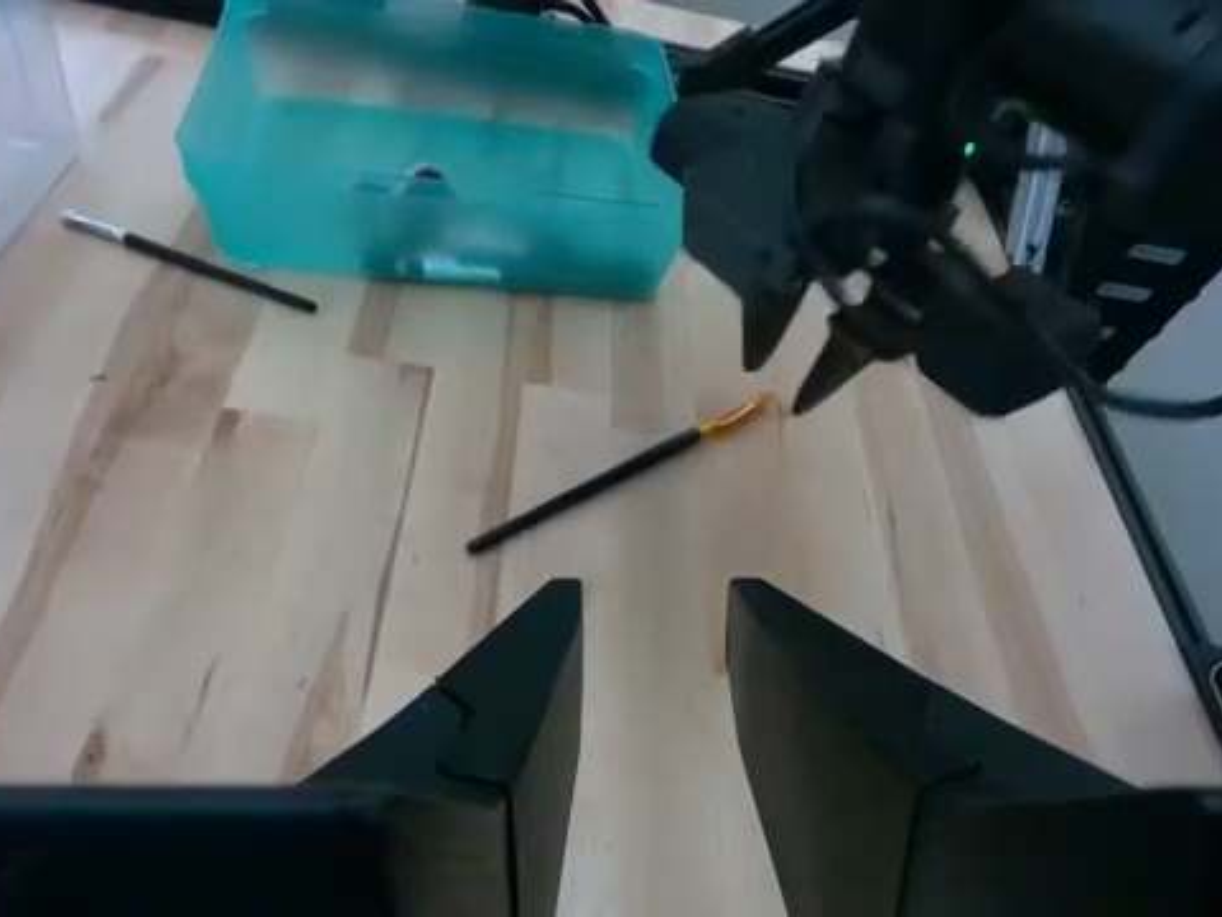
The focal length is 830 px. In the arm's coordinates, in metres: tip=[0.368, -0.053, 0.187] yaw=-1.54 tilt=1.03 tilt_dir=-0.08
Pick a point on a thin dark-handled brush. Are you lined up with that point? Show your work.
Thin dark-handled brush: pixel (617, 477)
Where the gripper would land if lowered vertically: (499, 909)
Offset right in the picture ≈ 0.043 m
Offset up in the picture ≈ 0.180 m
Picture right, in the arm's axes = (cos(yaw), sin(yaw)) = (cos(-1.54), sin(-1.54)) = (0.031, -1.000)
Picture up, in the arm's axes = (-sin(yaw), cos(yaw)) = (1.000, 0.031)
Move = offset right × picture right + offset up × picture up = 0.043 × (0.031, -1.000) + 0.180 × (1.000, 0.031) = (0.181, -0.037) m
Goal = tip + move = (0.368, -0.053) + (0.181, -0.037) = (0.549, -0.090) m
Distance to move = √(0.181² + (-0.037)²) = 0.185 m
Lined up (within 0.02 m)? 0.185 ≥ 0.02, so no
